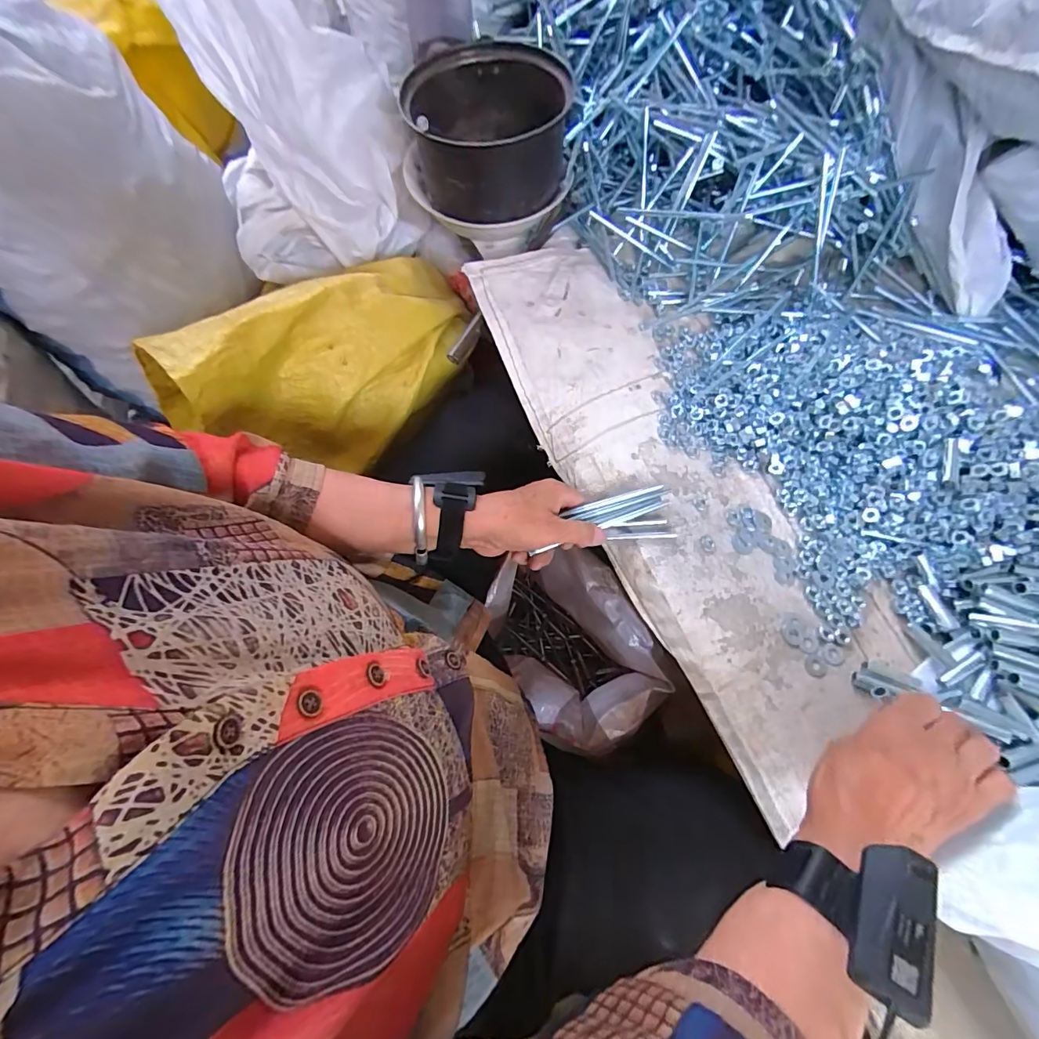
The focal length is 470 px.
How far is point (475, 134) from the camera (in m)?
0.45
